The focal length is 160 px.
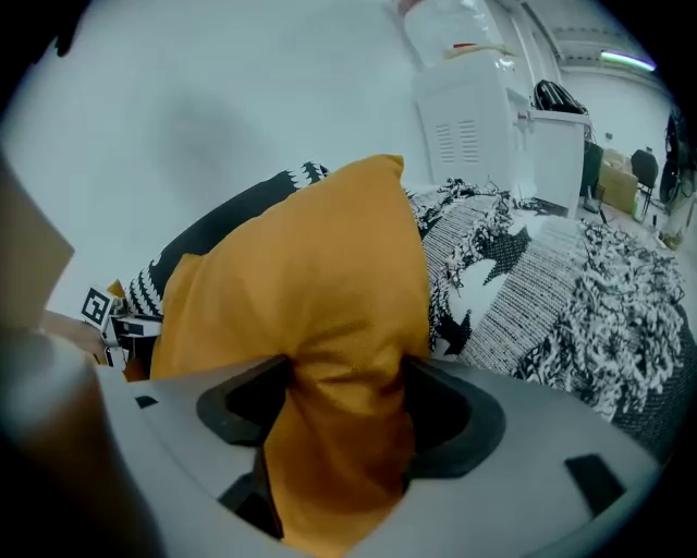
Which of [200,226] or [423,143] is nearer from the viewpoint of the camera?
[200,226]

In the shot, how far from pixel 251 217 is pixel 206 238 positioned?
132 mm

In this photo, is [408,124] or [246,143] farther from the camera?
[408,124]

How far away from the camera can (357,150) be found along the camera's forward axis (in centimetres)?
43.2

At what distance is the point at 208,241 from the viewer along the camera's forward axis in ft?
1.099

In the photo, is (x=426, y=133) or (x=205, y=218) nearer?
(x=205, y=218)

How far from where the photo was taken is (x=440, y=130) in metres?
0.378

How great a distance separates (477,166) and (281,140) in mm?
544

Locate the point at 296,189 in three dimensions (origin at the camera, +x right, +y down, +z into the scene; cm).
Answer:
(-12.3, -20.1, 36.2)

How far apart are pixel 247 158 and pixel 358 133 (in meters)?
0.323

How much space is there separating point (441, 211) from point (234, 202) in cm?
45.3

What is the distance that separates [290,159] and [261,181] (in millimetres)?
98

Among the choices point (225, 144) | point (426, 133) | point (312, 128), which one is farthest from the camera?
point (426, 133)

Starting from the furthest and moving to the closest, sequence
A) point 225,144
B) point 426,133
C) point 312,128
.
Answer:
point 426,133
point 312,128
point 225,144

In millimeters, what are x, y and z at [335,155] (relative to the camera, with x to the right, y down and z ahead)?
(-35, -341, 418)

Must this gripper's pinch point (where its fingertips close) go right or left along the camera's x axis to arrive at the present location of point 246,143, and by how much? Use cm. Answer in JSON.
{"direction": "left", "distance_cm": 25.3}

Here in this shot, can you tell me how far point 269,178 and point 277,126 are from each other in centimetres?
14.1

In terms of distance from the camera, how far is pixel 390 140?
17.55 inches

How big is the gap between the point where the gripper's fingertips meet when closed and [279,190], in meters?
0.392

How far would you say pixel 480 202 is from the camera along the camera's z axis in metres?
0.099

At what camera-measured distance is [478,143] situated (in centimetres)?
30.3

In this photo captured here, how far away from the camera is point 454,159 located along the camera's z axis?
1.311ft

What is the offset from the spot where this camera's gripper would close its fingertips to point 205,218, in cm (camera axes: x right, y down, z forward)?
(-36.8, -19.7, 23.6)

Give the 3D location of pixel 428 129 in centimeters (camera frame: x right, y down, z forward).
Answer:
(26.9, -48.1, 41.4)

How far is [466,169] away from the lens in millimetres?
382

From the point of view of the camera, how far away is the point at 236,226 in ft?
1.138
